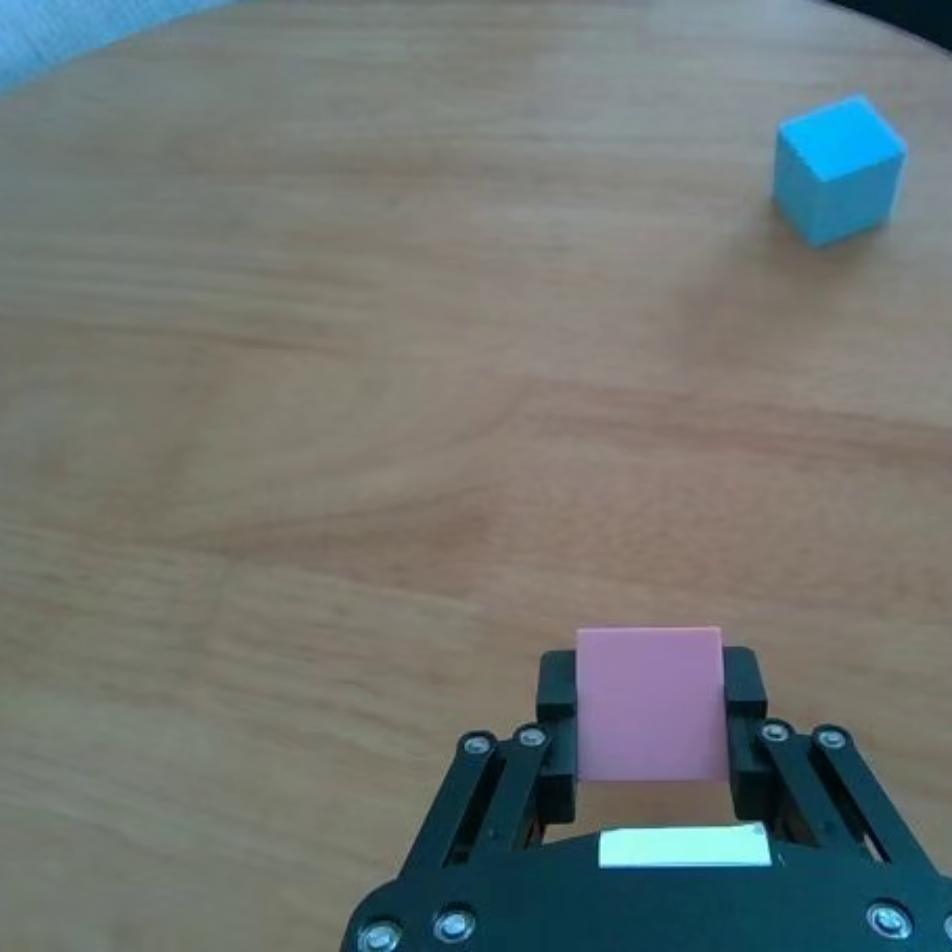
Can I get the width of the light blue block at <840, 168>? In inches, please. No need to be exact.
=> about 2 in
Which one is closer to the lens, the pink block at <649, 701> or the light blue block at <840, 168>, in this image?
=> the pink block
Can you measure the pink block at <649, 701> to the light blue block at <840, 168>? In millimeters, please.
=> about 180 mm
